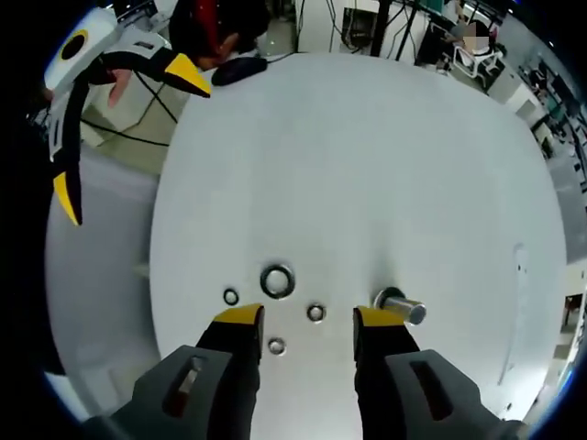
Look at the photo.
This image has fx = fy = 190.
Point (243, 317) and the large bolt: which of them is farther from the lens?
The large bolt
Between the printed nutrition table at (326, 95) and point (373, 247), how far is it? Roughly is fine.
Not in the image
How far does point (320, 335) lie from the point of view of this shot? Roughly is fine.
0.17 m
